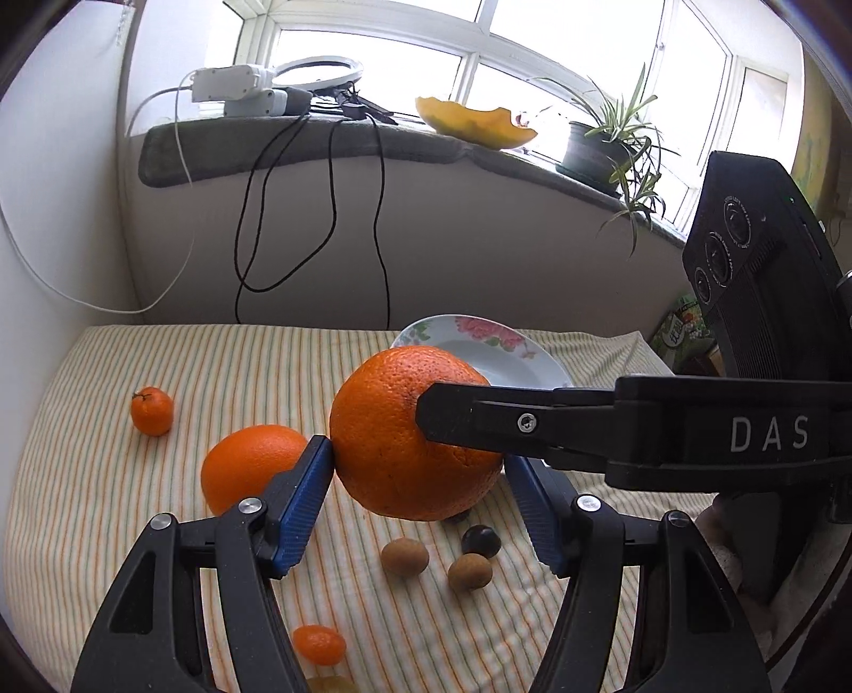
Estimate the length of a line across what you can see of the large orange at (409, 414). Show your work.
Physical size ≈ 6.6 cm
Edges: (397, 348), (429, 520)
Size in the image = √((429 − 397)² + (520 − 348)²) = 175 px
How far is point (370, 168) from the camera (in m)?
0.351
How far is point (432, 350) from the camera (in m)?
0.132
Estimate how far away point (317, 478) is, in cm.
9.6
